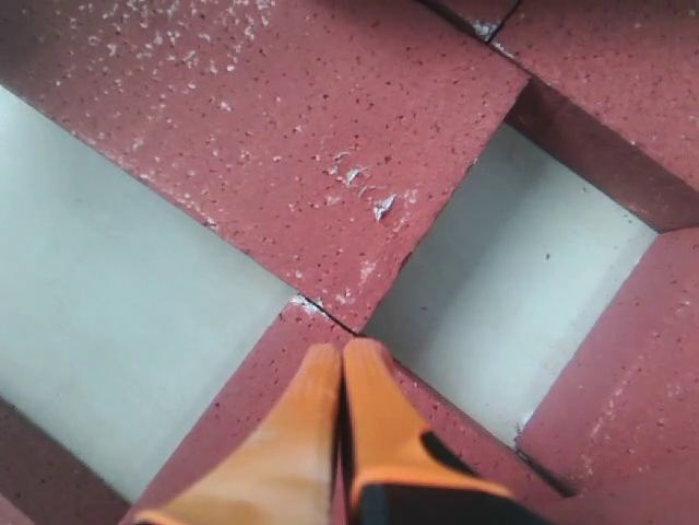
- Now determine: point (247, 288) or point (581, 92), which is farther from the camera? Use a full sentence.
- Between point (247, 288) and point (581, 92), the more distant from the lens is point (247, 288).
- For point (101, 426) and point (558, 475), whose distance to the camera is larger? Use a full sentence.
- Between point (101, 426) and point (558, 475), the object deeper in the scene is point (101, 426).
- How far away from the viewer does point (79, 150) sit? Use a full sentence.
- Point (79, 150) is at a depth of 25.5 centimetres.
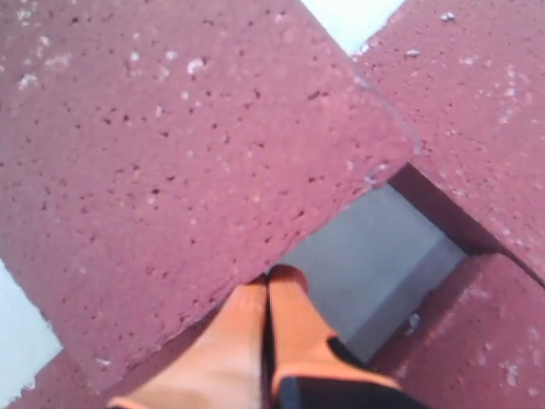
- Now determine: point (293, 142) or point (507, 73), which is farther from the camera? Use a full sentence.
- Between point (293, 142) and point (507, 73), the more distant from the lens is point (507, 73).
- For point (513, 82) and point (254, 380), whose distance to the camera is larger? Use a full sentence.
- Between point (513, 82) and point (254, 380), the object deeper in the scene is point (513, 82).
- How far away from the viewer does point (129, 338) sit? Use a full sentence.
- Point (129, 338) is at a depth of 11.6 centimetres.
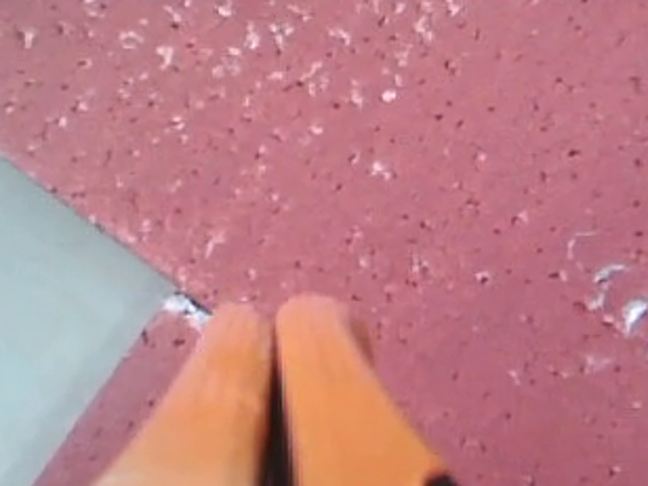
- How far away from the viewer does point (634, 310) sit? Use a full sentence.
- Point (634, 310) is at a depth of 20.6 centimetres.
